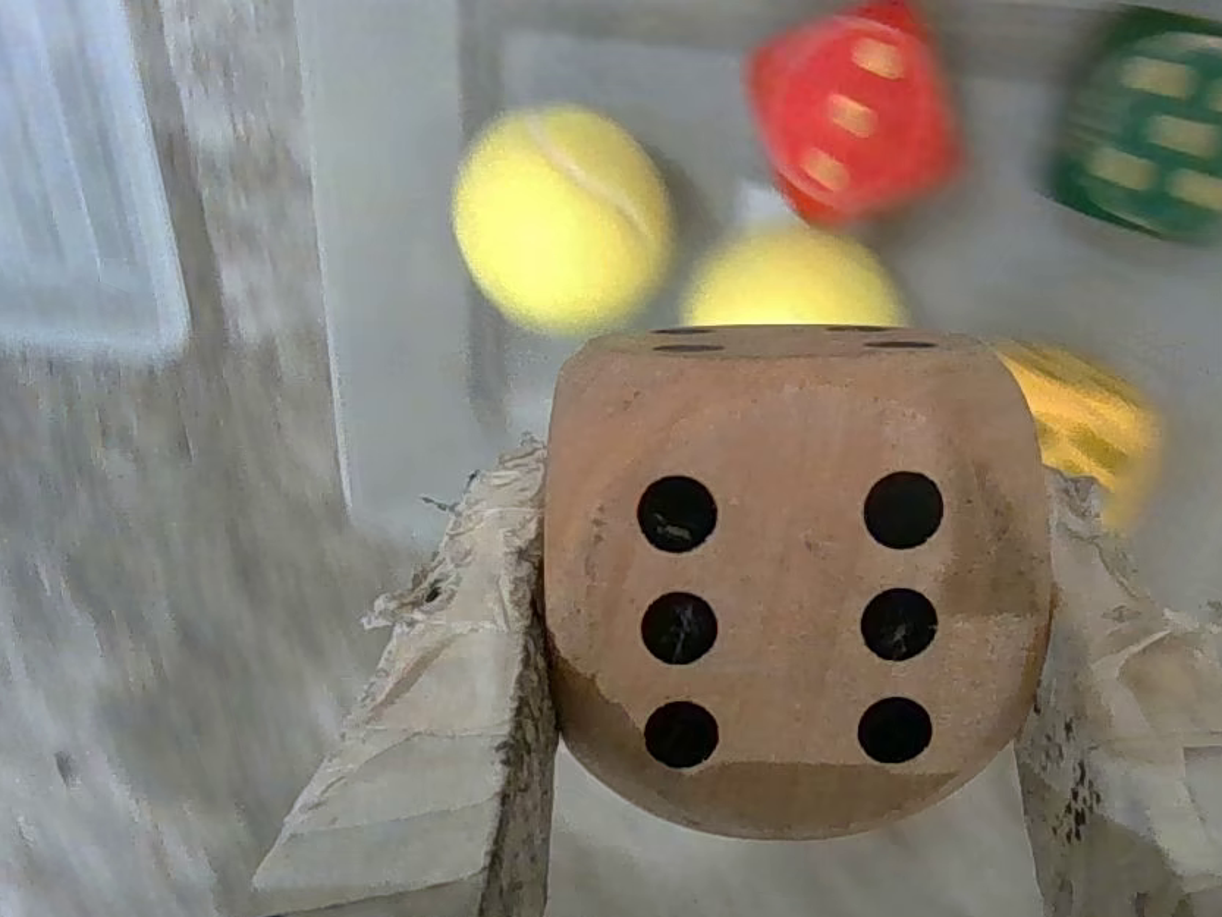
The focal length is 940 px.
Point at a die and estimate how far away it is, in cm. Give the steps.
Position in the image: (845, 82)
Edge pixels: (763, 145), (943, 83)
Apparent size = sqrt((943 - 763)^2 + (145 - 83)^2) = 190 px
True size ≈ 5.2 cm
Depth = focal length * true size / apparent size = 940 * 5.2 / 190 = 25.7 cm
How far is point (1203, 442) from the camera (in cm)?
32.4
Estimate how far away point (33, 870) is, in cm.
57.8
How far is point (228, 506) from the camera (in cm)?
43.1
